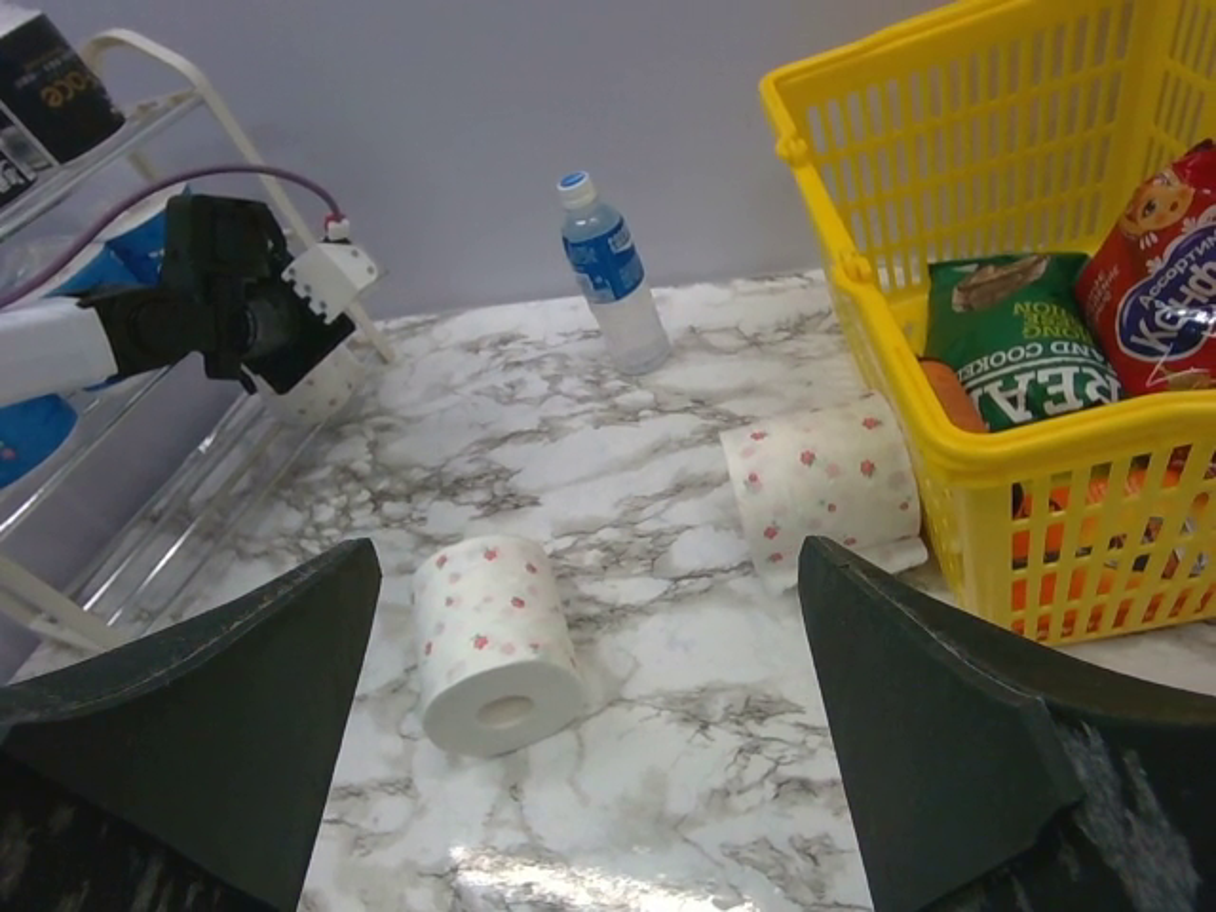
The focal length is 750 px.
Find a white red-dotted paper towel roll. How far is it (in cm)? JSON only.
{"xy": [496, 650], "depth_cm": 47.2}
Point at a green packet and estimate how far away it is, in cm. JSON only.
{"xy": [1007, 323], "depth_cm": 55.1}
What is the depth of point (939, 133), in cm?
62.1
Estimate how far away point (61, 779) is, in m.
0.065
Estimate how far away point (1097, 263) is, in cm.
53.8
